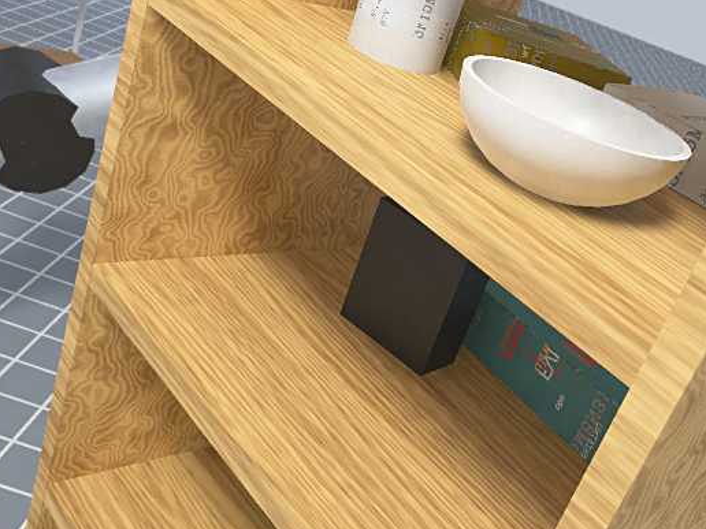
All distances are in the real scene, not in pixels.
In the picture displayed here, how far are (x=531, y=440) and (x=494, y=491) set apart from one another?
5.3cm

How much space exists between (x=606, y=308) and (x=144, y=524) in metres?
0.37

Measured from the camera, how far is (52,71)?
0.77 meters

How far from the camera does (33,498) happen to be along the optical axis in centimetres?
55.4

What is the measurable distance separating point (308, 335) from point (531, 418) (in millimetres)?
124

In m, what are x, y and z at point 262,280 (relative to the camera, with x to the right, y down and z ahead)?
(-0.050, 0.009, 0.510)

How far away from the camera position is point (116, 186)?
1.501 feet

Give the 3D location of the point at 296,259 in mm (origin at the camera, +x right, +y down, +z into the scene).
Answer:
(-33, -3, 546)

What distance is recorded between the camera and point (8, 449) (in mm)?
784

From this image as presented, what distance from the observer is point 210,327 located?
1.489ft

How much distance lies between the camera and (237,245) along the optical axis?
1.721ft

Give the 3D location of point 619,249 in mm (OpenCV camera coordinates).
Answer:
(86, -5, 287)

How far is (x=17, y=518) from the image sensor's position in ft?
2.37

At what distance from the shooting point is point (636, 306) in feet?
0.82

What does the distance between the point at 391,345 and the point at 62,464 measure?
0.21m

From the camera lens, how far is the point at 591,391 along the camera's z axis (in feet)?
1.45
